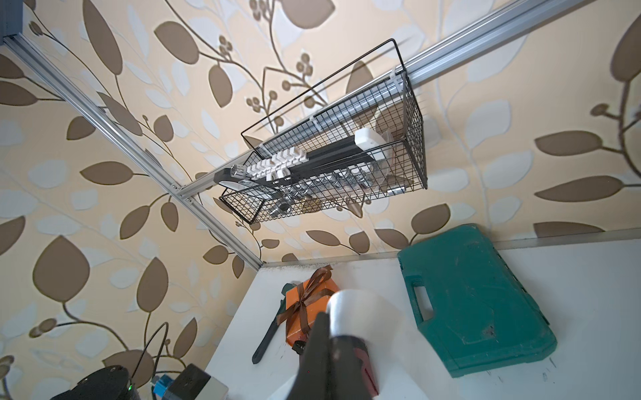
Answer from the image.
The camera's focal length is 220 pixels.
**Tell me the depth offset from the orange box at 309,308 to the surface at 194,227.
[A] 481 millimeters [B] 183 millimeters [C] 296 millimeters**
[C] 296 millimeters

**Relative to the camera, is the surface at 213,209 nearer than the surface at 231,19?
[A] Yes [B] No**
[B] No

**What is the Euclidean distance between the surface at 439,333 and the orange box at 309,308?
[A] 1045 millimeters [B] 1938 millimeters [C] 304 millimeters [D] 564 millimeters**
[C] 304 millimeters

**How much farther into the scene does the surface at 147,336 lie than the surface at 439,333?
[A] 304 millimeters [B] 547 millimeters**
[A] 304 millimeters

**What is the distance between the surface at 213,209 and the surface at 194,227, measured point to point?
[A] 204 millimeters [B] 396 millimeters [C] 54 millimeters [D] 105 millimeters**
[D] 105 millimeters

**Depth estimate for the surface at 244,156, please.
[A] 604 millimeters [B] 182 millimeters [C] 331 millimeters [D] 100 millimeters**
[A] 604 millimeters

